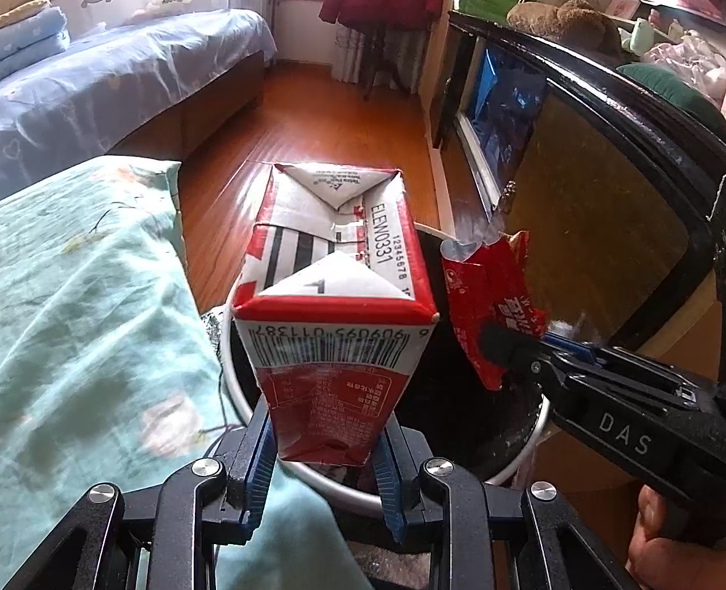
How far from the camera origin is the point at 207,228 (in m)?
0.88

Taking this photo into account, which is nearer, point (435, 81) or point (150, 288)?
point (150, 288)

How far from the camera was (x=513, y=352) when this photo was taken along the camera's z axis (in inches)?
5.79

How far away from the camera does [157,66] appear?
64.5 centimetres

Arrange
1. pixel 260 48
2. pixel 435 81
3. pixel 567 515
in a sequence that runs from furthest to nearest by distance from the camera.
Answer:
1. pixel 435 81
2. pixel 260 48
3. pixel 567 515

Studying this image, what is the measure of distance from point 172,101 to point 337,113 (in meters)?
0.97

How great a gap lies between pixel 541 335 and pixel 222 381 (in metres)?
0.15

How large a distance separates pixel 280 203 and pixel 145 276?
0.445 feet

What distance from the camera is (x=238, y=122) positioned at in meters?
1.35

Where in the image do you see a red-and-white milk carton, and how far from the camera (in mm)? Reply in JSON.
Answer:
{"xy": [335, 314], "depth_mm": 57}

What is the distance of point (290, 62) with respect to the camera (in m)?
2.06

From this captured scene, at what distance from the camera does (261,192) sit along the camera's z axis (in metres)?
1.03

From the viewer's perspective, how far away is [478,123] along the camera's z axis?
0.82 meters

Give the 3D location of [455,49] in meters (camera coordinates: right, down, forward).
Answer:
(0.330, -0.806, 0.936)

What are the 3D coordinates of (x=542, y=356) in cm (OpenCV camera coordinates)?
(7.6, 2.4, 13.3)

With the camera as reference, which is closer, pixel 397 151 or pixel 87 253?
pixel 87 253

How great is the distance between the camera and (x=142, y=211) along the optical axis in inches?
8.21

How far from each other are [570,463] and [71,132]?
36.60 inches
